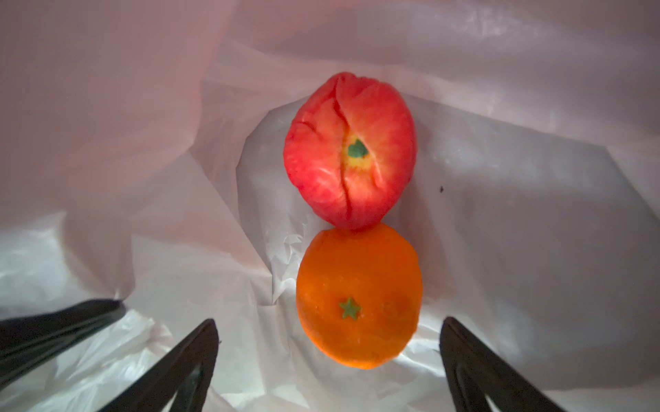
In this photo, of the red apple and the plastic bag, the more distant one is the plastic bag.
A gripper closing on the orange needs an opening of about 2.5 inches.
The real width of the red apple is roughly 2.5 inches.
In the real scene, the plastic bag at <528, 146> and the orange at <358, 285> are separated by 4.9 inches, point to point.
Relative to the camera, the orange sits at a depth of 4.3 inches.
